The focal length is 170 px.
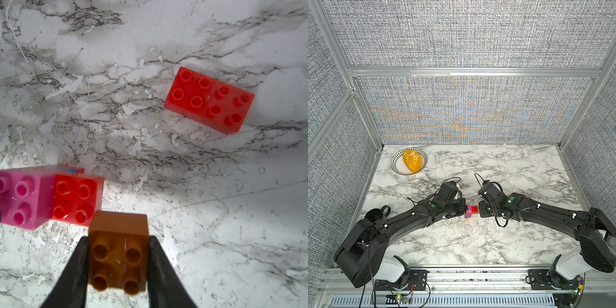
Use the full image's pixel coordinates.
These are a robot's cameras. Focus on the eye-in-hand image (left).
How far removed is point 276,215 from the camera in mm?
178

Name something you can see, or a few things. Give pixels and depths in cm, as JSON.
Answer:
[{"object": "pink brick", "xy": [23, 200], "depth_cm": 9.6}, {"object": "longer red brick", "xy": [209, 100], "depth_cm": 16.0}, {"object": "orange lego brick", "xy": [119, 255], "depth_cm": 8.3}]

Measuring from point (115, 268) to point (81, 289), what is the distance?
1.7 centimetres

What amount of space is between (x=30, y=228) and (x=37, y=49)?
18.4 cm

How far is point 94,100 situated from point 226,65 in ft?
0.437

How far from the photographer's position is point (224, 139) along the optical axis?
0.178 metres

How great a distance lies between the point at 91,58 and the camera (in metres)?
0.175

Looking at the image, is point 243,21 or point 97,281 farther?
point 243,21

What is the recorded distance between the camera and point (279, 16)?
0.597 ft

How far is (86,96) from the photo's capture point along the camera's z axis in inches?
6.85

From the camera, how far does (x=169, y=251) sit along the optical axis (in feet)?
0.569

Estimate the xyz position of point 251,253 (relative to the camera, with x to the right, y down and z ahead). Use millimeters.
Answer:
(83, 82, 176)

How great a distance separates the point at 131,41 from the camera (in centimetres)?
17.7

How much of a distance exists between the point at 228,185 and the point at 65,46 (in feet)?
0.711

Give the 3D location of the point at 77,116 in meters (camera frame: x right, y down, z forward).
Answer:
(-0.083, -0.038, 0.173)

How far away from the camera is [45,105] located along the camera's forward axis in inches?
6.78

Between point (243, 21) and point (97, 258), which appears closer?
point (97, 258)
